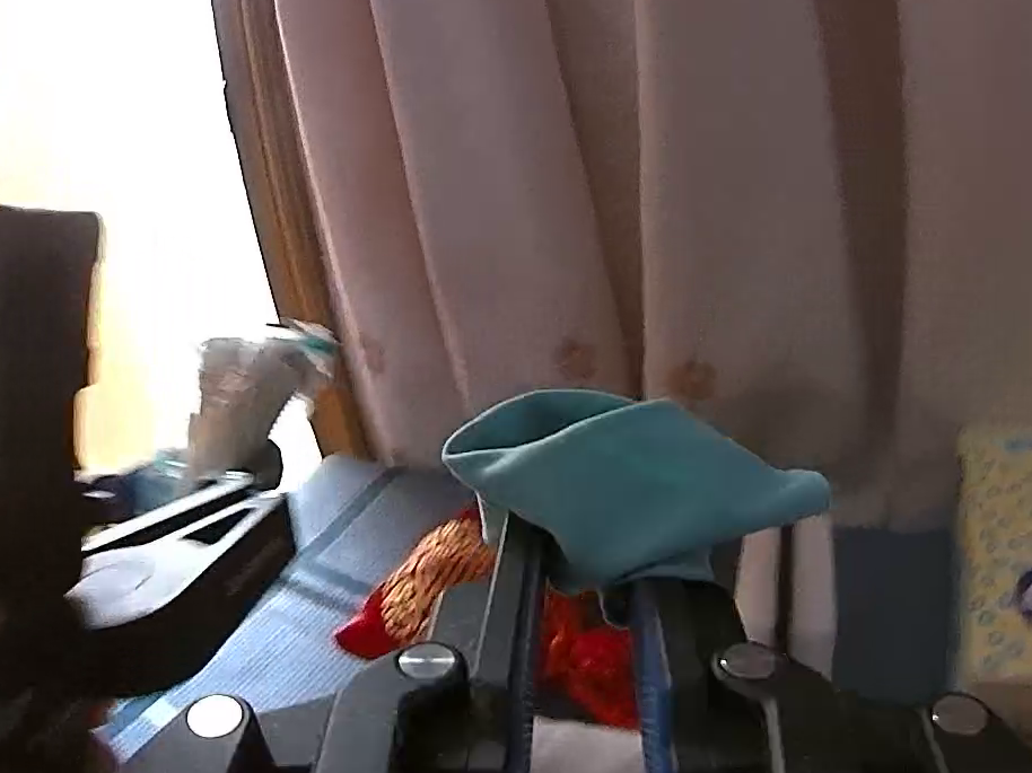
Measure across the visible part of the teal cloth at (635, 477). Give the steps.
True size: about 2.7 cm
Opposite edges: (629, 399), (643, 574)
Size in pixels = sqrt((643 - 629)^2 + (574 - 399)^2) = 176 px
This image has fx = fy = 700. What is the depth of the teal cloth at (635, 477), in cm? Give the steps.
Distance = focal length * true size / size in pixels = 700 * 2.7 / 176 = 10.7 cm
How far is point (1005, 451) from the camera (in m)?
0.203
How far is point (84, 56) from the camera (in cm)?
80.2
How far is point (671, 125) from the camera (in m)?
0.215
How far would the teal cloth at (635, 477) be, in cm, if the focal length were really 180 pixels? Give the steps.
Distance = focal length * true size / size in pixels = 180 * 2.7 / 176 = 2.8 cm
